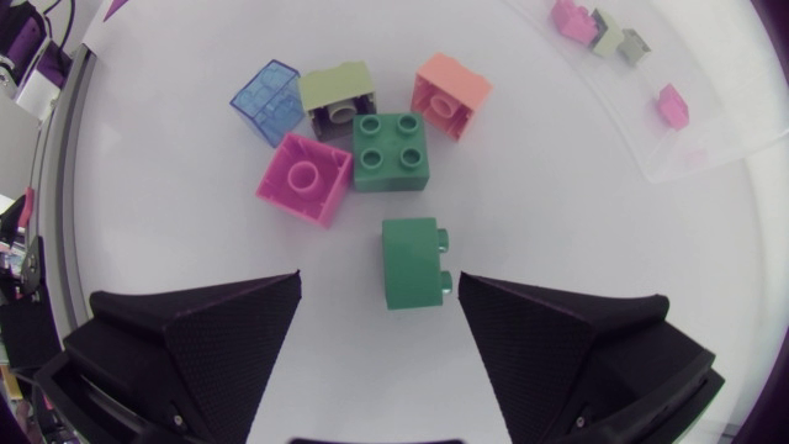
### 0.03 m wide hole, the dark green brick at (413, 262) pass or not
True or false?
true

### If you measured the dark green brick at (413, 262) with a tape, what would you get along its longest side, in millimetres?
31 mm.

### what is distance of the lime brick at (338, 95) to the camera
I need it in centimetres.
Maybe 11.0 cm.

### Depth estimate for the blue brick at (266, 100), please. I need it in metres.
I'd estimate 0.113 m.

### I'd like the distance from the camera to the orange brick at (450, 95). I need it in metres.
0.111 m or so.

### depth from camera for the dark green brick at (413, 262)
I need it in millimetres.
Depth: 96 mm.

